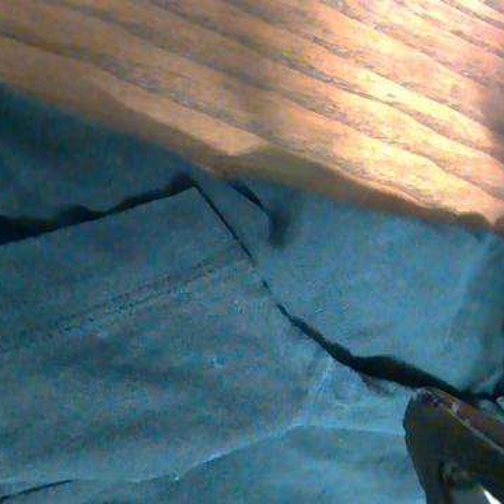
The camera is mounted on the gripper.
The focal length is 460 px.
### How much approach distance remains between the fingertips and the cloth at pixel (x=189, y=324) (centimeters)? A rough figure will do.
The cloth is 5 centimetres ahead.

